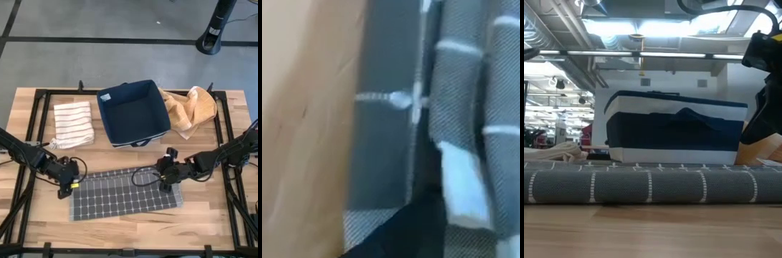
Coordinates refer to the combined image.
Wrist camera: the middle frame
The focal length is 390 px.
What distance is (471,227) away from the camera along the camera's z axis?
0.359 ft

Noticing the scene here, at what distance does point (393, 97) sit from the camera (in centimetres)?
11.1

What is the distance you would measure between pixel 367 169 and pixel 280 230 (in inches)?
1.14

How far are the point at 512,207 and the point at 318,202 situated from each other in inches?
2.17

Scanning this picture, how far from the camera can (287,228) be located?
11.1 cm

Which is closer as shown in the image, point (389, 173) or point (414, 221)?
point (414, 221)

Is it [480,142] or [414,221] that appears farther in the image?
[480,142]

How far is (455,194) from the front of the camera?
10.7cm

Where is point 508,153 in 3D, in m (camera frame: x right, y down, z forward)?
(0.034, 0.007, 0.111)

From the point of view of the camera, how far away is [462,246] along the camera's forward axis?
110 mm

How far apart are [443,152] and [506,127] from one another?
2.0 cm

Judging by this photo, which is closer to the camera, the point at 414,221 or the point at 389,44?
the point at 414,221

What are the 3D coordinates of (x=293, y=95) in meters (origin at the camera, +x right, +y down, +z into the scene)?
(-0.026, -0.009, 0.112)

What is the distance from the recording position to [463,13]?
11.3 centimetres

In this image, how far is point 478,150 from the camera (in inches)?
4.40

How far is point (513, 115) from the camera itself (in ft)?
0.366

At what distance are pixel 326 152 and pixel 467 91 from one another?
0.142 feet

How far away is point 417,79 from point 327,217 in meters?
0.046

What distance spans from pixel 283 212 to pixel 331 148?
0.85 inches

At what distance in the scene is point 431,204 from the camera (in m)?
0.089

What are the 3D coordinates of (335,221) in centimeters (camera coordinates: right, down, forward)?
(-1.5, 2.6, 11.3)
